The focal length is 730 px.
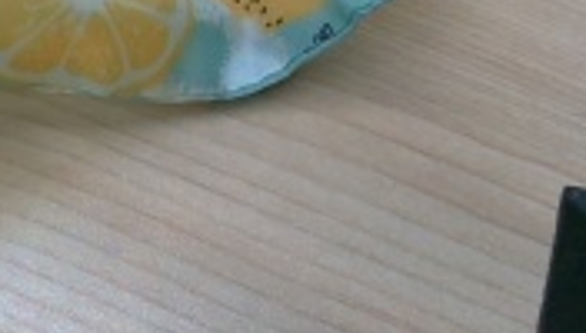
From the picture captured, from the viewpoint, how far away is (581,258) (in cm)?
9.4

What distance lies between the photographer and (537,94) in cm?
17.5

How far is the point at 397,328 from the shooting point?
140 mm

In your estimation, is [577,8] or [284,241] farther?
[577,8]

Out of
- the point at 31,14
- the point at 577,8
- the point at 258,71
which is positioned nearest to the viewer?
the point at 31,14

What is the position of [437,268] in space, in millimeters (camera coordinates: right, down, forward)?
(28, 20, 148)

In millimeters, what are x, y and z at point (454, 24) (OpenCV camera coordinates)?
(38, -34, 183)

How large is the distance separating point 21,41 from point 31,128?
0.071 feet

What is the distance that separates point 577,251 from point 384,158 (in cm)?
6.8

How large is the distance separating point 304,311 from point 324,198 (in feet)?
0.08

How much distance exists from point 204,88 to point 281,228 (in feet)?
0.12

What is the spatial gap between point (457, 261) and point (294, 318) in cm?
3.5

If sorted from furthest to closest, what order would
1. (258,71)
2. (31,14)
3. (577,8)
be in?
(577,8), (258,71), (31,14)

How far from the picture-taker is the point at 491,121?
169mm

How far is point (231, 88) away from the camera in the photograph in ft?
0.52

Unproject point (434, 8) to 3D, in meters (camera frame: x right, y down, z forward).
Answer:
(0.034, -0.039, 0.185)

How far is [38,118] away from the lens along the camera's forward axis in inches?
6.02

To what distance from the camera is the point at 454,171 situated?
0.526ft

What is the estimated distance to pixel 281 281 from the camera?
14.2 centimetres

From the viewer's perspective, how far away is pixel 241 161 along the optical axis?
154 millimetres

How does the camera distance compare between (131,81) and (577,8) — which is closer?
(131,81)

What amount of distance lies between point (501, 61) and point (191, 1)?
0.248ft
